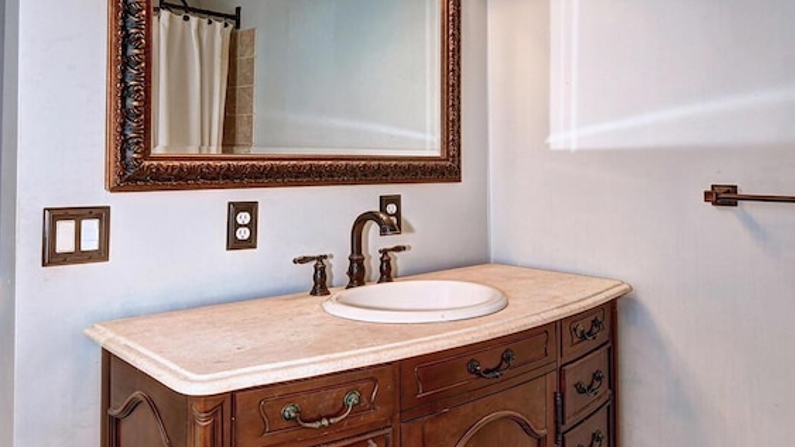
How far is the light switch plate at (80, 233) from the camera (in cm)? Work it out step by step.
Opposite edges: (42, 237), (109, 237)
Real span ≈ 14.2 cm
Apparent span = 109 - 42 = 67 px
Focal length ≈ 690 px
Distance = focal length × real span / apparent span = 690 × 14.2 / 67 = 146.2 cm
